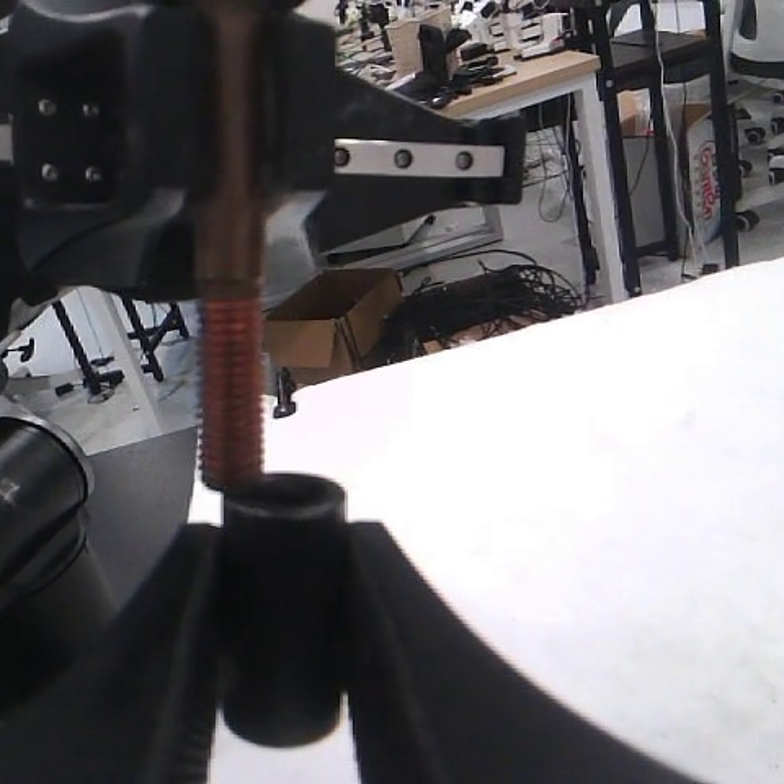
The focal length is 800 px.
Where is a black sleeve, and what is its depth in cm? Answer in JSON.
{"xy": [283, 613], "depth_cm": 10.3}
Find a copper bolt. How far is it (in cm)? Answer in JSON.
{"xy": [231, 394], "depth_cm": 11.0}
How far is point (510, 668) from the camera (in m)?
0.08
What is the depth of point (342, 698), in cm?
11.1
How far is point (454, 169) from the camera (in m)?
0.18
